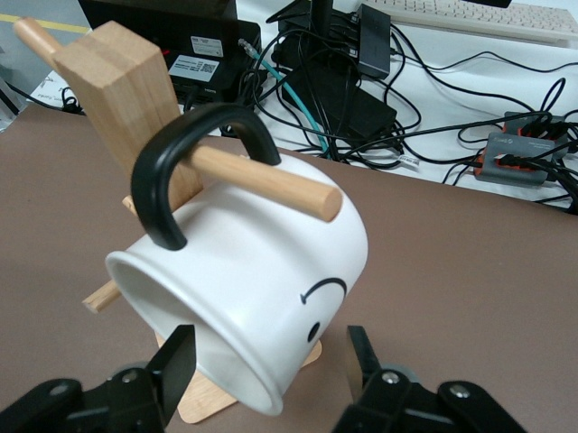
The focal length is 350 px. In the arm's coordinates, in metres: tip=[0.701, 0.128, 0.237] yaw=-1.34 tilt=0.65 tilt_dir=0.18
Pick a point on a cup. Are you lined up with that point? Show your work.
Cup: at (257, 308)
Going straight down, the gripper lands at: (269, 352)
Gap right in the image ≈ -0.004 m
Gap up in the image ≈ 0.005 m
Image right, in the arm's axes = (cos(yaw), sin(yaw)) = (cos(-1.34), sin(-1.34)) = (0.229, -0.973)
Image up, in the arm's axes = (-sin(yaw), cos(yaw)) = (0.973, 0.229)
Move = gap right · image right + gap up · image up = -0.004 · (0.229, -0.973) + 0.005 · (0.973, 0.229) = (0.004, 0.005) m
Target = tip + move = (0.701, 0.128) + (0.004, 0.005) = (0.705, 0.133) m
Length of the move = √(0.004² + 0.005²) = 0.006 m
Lined up (within 0.02 m)? 0.006 < 0.02, so yes
